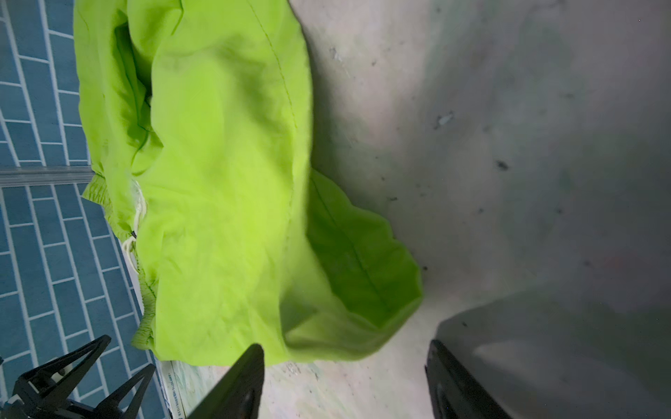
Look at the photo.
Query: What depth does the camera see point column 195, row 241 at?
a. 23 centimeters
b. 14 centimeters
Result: a
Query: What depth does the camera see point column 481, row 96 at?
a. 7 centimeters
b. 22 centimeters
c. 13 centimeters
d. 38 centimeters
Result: a
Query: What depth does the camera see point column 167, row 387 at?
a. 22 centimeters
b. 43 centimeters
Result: b
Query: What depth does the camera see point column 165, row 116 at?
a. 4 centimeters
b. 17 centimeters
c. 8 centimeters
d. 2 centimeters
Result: b
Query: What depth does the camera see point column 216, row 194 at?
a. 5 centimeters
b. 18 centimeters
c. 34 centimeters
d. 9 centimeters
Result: b
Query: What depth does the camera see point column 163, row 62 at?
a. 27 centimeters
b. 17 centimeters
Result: b
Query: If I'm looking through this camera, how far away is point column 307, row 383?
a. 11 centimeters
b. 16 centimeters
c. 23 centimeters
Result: b
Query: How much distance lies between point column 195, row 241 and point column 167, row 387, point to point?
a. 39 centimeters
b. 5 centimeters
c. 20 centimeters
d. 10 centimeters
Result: a
